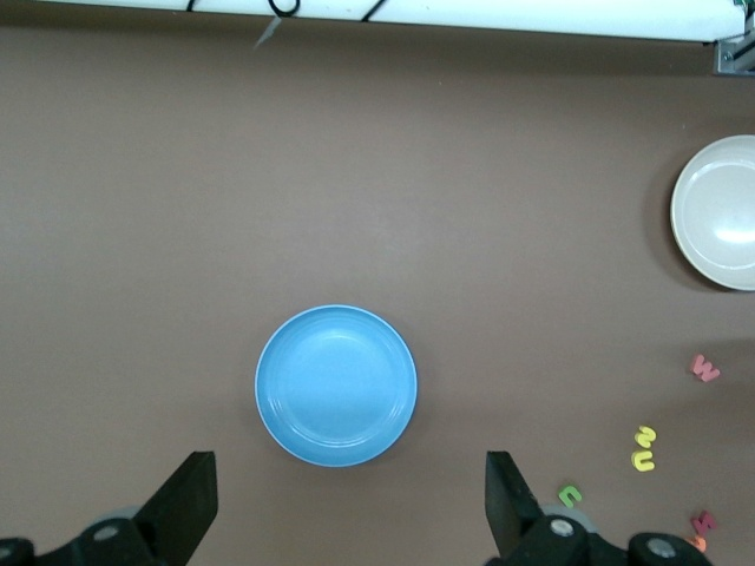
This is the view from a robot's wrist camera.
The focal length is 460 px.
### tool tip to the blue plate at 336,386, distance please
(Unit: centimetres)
Roughly 41.8cm.

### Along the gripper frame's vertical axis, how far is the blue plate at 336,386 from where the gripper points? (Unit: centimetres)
Down by 9.7cm.

